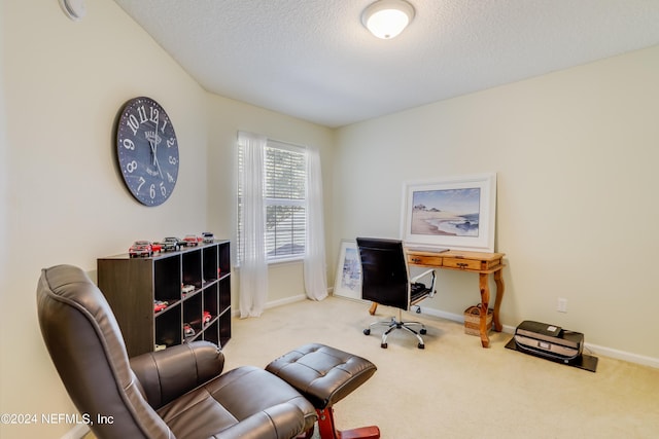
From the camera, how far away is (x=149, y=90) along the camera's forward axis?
220 centimetres

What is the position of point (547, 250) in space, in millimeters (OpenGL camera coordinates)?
(2073, -294, -2795)

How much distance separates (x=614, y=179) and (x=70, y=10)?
12.8 ft

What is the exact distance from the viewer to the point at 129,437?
0.72m

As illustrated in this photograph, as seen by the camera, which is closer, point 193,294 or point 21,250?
point 21,250

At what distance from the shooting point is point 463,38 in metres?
2.21

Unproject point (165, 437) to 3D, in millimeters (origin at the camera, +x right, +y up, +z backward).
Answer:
(-431, -573, -771)

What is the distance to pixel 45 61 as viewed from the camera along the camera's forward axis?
140 cm

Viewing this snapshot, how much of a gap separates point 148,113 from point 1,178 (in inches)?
42.8

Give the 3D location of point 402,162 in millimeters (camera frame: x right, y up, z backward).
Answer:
(946, 738, -3826)

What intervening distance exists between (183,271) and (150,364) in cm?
124

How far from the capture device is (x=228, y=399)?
1254 mm

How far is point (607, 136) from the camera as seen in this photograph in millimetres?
2496

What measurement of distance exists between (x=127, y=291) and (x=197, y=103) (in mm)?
2097

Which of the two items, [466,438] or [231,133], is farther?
[231,133]

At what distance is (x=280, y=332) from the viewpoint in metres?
2.99

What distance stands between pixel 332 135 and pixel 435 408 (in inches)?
148

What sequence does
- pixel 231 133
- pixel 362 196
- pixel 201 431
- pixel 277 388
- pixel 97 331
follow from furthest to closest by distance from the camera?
pixel 362 196 → pixel 231 133 → pixel 277 388 → pixel 201 431 → pixel 97 331

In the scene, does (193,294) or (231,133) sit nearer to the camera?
(193,294)

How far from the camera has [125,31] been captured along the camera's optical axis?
1929 mm

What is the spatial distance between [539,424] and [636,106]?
2.55 m

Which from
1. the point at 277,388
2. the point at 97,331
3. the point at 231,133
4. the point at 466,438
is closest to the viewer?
the point at 97,331

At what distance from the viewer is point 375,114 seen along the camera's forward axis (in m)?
3.95
